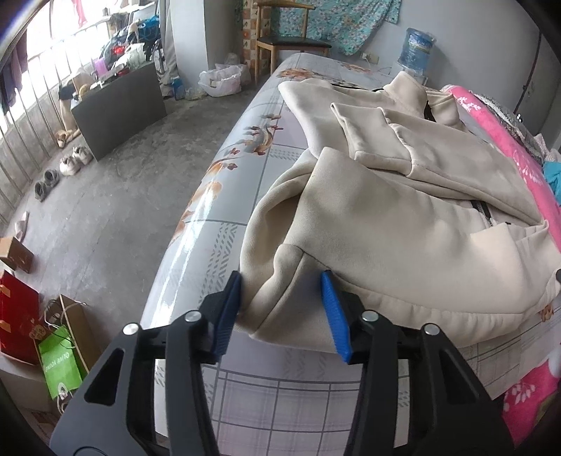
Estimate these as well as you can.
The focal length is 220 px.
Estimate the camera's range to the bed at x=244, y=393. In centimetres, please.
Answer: 9.2 cm.
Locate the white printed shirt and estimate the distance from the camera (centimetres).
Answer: Can't see any white printed shirt.
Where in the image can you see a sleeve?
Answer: x=372, y=137
